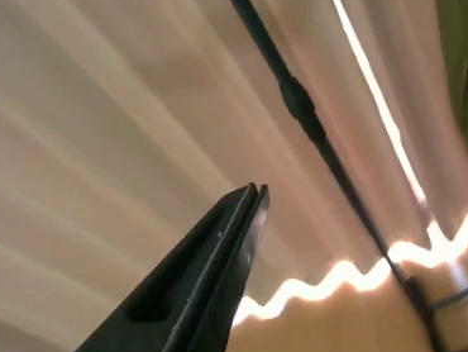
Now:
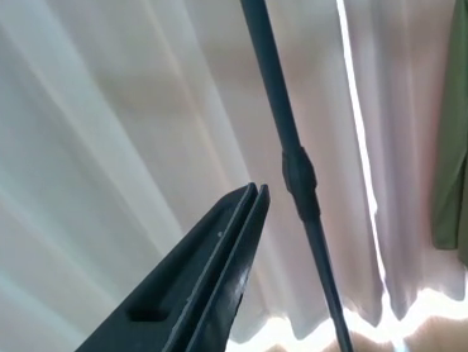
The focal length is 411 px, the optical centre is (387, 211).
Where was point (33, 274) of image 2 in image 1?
[133, 245]
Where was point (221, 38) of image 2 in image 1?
[222, 5]
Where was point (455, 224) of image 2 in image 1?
out of view
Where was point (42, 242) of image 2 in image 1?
[132, 217]
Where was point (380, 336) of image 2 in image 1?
[433, 259]
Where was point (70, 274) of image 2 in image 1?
[159, 241]
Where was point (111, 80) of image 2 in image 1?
[146, 65]
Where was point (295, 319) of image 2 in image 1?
[357, 259]
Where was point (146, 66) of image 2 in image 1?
[168, 46]
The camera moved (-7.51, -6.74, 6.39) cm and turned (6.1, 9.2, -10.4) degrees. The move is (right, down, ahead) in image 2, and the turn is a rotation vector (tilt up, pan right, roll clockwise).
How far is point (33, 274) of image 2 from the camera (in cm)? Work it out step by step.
Same point in image 1: (133, 245)
Lens distortion: too large to triangulate
Depth by eye ~ 77.2 cm
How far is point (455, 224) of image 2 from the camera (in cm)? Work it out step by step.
Same point in image 1: out of view, so can't triangulate
Depth by eye ~ 70.2 cm
